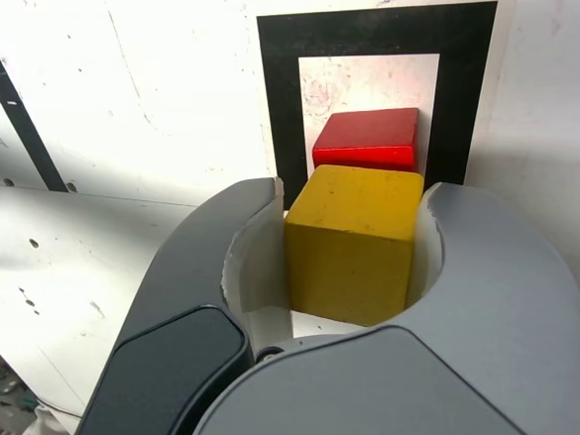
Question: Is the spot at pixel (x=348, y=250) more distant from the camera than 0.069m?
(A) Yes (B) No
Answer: A

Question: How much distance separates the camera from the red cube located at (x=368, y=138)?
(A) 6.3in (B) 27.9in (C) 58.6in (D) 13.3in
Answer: A

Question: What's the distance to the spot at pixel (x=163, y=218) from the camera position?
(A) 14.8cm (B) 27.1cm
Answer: B

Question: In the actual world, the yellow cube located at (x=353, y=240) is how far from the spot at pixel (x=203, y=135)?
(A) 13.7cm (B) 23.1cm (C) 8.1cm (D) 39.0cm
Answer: A

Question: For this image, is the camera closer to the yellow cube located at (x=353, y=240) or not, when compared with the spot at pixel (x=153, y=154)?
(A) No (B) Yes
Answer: B

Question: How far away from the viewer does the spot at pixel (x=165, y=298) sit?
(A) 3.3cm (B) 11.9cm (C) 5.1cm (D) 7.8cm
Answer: D

